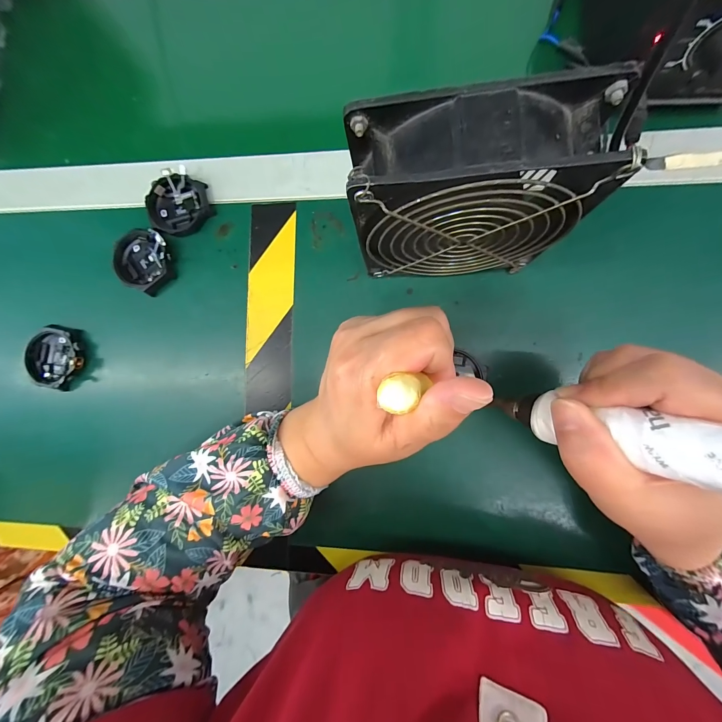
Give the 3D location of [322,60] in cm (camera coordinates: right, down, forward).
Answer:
(-9.9, -77.4, 79.1)

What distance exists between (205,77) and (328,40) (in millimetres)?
328

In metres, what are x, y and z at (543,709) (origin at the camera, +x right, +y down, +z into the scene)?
(0.083, 0.158, 0.139)

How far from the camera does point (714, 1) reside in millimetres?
173

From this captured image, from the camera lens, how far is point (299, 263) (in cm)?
25.6

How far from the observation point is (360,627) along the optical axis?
15.8 centimetres

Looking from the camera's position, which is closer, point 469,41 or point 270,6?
point 270,6

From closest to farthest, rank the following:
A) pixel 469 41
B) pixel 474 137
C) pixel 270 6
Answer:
pixel 474 137 < pixel 270 6 < pixel 469 41

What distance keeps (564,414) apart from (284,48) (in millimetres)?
1039

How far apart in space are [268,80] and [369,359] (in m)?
0.977

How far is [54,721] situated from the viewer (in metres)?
0.127

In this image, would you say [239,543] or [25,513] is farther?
[25,513]

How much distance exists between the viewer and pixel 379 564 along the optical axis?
19.6cm

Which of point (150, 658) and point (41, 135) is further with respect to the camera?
point (41, 135)

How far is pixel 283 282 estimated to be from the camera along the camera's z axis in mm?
256

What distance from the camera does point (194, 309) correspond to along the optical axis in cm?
26.6

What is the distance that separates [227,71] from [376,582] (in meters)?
1.012

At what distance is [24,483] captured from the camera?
40.3cm

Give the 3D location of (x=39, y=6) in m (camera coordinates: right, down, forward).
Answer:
(-0.371, -0.409, 0.354)

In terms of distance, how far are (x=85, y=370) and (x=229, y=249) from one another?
17.0cm

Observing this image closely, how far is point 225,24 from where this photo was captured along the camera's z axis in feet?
2.187

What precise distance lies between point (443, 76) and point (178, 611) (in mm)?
1403

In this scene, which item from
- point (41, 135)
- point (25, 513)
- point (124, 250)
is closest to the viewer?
point (124, 250)
